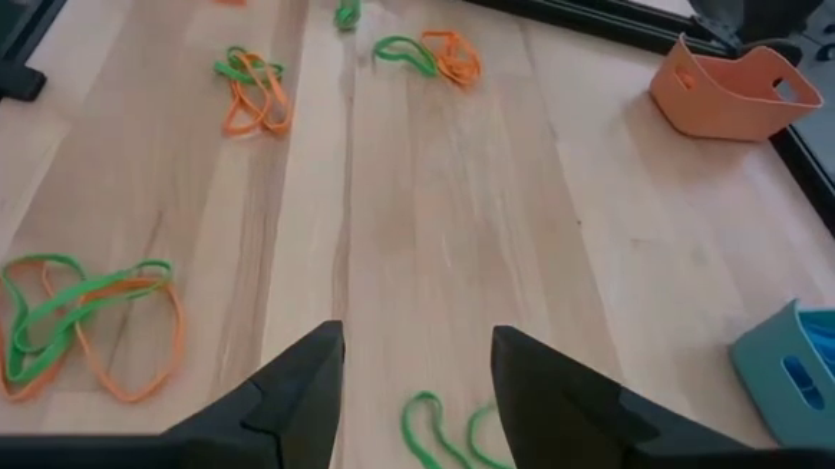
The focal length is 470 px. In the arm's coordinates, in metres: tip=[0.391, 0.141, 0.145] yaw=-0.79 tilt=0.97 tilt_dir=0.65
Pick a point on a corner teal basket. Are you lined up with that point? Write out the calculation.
Corner teal basket: at (782, 356)
Where the gripper would land if it went straight down: (344, 466)
Gap right in the picture ~ 0.279 m
Gap up in the picture ~ 0.071 m
Picture right, in the arm's axes = (cos(yaw), sin(yaw)) = (cos(-0.79), sin(-0.79)) = (0.704, -0.710)
Picture up, in the arm's axes = (-sin(yaw), cos(yaw)) = (0.710, 0.704)
Move = gap right * picture right + gap up * picture up = 0.279 * (0.704, -0.710) + 0.071 * (0.710, 0.704) = (0.247, -0.148) m
New position = tip + move = (0.391, 0.141) + (0.247, -0.148) = (0.638, -0.007) m
Distance to move = sqrt(0.247**2 + (-0.148)**2) = 0.288 m
Lined up (within 0.02 m)? 0.288 >= 0.02, so no
